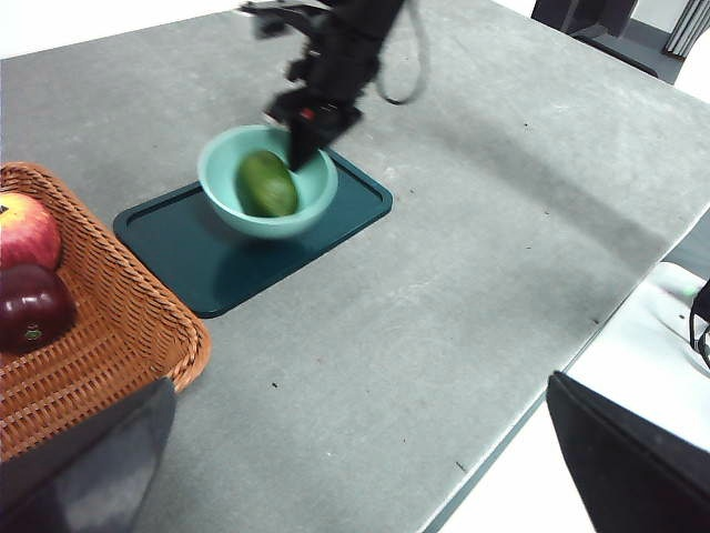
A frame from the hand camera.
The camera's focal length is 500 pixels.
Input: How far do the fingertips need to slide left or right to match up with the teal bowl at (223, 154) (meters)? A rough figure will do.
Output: left: 0.14 m
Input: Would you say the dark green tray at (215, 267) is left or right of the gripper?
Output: left
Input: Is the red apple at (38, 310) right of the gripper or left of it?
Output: left
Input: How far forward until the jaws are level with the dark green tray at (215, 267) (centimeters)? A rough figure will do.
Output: 35 cm
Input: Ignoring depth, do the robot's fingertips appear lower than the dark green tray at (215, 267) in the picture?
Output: yes
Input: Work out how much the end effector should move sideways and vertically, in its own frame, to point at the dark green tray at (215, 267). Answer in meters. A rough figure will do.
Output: left: 0.14 m; down: 0.10 m
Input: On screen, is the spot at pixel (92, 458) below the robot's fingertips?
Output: yes
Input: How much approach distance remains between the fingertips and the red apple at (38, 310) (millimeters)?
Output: 231 mm
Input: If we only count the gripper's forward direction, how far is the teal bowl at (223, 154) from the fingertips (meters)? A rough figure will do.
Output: 0.41 m
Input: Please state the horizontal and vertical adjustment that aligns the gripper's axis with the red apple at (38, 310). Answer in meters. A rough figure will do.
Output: left: 0.24 m; down: 0.09 m
